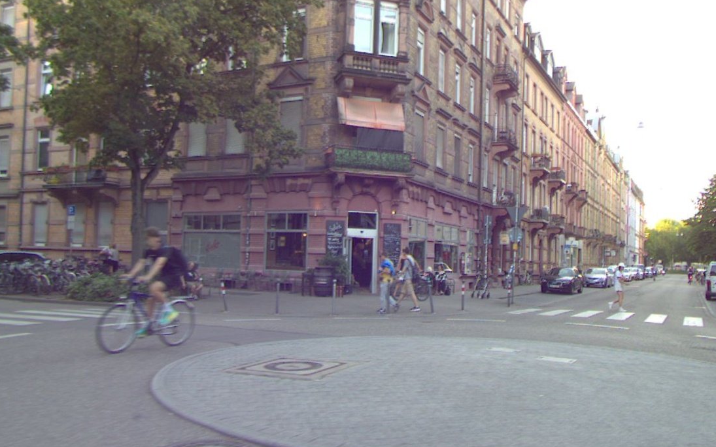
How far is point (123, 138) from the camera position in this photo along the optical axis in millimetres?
20859

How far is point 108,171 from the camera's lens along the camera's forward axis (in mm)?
30078

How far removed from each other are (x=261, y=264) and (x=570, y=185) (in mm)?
40312

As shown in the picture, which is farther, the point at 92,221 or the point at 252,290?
the point at 92,221

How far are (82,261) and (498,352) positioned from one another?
20.8 m

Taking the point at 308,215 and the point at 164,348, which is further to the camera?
the point at 308,215

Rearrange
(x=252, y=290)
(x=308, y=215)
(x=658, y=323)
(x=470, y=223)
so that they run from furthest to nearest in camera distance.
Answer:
(x=470, y=223)
(x=308, y=215)
(x=252, y=290)
(x=658, y=323)

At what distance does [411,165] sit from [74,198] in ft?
54.9

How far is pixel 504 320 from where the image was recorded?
1475 cm

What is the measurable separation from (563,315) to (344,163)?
406 inches

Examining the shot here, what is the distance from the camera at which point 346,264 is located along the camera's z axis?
24.7 metres

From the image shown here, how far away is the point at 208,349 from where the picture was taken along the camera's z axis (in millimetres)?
8744

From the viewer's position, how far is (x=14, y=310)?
1475 cm

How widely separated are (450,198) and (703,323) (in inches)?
649

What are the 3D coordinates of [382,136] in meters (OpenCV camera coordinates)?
(0.92, -3.15, 24.45)

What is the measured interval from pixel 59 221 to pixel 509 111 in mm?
27386

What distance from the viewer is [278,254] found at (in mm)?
26450

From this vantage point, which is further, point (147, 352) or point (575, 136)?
point (575, 136)

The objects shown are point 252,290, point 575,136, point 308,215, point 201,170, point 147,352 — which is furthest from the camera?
point 575,136

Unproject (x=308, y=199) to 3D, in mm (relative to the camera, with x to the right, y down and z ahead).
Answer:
(-1902, -872, 24793)

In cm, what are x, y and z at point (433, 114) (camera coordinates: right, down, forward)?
(342, -470, 2916)

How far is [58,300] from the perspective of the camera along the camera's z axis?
728 inches

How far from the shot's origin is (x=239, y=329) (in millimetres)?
11686
